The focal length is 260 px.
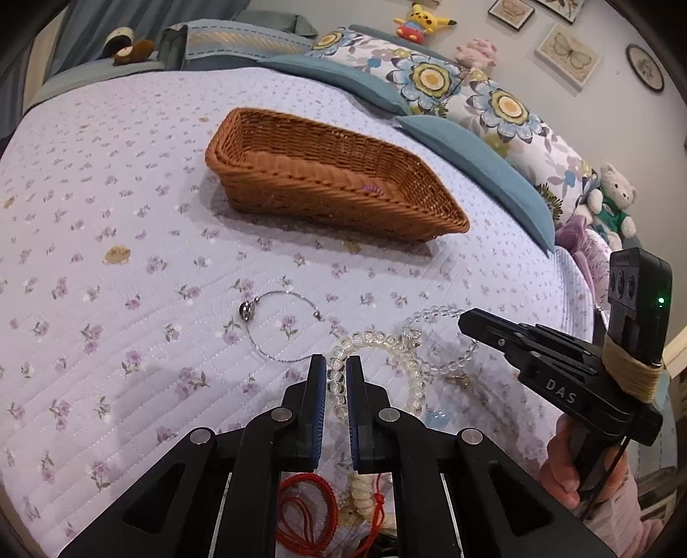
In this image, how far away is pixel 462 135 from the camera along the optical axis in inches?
26.45

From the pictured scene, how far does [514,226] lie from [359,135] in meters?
0.533

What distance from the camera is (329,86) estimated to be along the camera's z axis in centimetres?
71.7

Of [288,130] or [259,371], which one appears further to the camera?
[288,130]

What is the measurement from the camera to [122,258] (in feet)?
0.469

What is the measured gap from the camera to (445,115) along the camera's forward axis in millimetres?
781

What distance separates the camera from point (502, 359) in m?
0.243

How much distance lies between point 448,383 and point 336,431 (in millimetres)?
109

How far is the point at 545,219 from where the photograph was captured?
0.614 meters

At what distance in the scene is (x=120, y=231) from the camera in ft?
0.506

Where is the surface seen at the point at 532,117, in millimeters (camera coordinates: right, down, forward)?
(739, -671, 632)

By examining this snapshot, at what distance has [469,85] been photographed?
0.708m

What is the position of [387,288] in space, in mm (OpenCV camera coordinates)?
(47, -5, 246)

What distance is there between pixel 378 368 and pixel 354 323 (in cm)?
4.0

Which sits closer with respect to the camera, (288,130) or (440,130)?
(288,130)

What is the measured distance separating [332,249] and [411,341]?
0.365 feet

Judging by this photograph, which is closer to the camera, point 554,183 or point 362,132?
point 362,132

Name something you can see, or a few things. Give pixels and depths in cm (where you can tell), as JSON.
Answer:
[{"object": "clear round-bead bracelet", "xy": [434, 310]}, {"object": "lilac floral quilt", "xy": [107, 205]}, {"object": "dark charm", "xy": [247, 310], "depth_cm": 16.5}, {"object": "cream bead strand", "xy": [360, 489]}]
